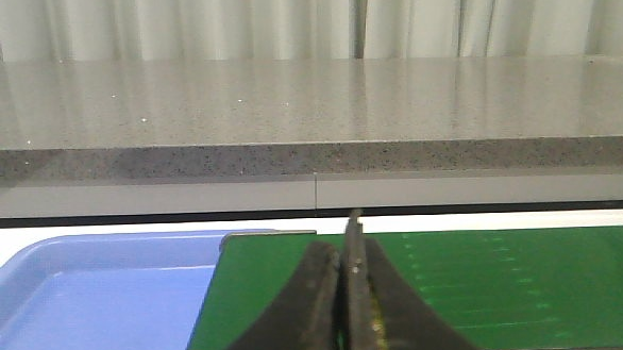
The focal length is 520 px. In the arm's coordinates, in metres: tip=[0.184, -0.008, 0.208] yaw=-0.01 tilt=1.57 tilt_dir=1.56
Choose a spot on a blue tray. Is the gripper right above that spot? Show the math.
Blue tray: at (64, 316)
Where the gripper would land: below the image
Offset right in the image ≈ -0.222 m
Offset up in the image ≈ 0.269 m
Image right, in the arm's axes = (cos(yaw), sin(yaw)) = (cos(-0.01), sin(-0.01)) = (1.000, -0.010)
Image up, in the arm's axes = (-sin(yaw), cos(yaw)) = (0.010, 1.000)
Move = offset right × image right + offset up × image up = -0.222 × (1.000, -0.010) + 0.269 × (0.010, 1.000) = (-0.219, 0.271) m
Target = tip + move = (0.184, -0.008) + (-0.219, 0.271) = (-0.035, 0.263) m
Length of the move = √((-0.219)² + 0.271²) = 0.348 m
Lined up (within 0.02 m)? 0.348 ≥ 0.02, so no
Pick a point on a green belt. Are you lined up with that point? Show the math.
Green belt: at (510, 284)
Where the gripper would land: below the image
Offset right in the image ≈ 0.124 m
Offset up in the image ≈ 0.214 m
Image right, in the arm's axes = (cos(yaw), sin(yaw)) = (cos(-0.01), sin(-0.01)) = (1.000, -0.010)
Image up, in the arm's axes = (-sin(yaw), cos(yaw)) = (0.010, 1.000)
Move = offset right × image right + offset up × image up = 0.124 × (1.000, -0.010) + 0.214 × (0.010, 1.000) = (0.126, 0.213) m
Target = tip + move = (0.184, -0.008) + (0.126, 0.213) = (0.310, 0.205) m
Length of the move = √(0.126² + 0.213²) = 0.247 m
Lined up (within 0.02 m)? 0.247 ≥ 0.02, so no
